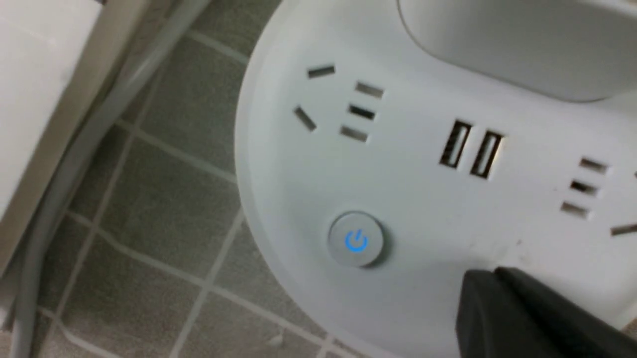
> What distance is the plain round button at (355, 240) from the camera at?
0.125 meters
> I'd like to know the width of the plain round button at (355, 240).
0.015 meters
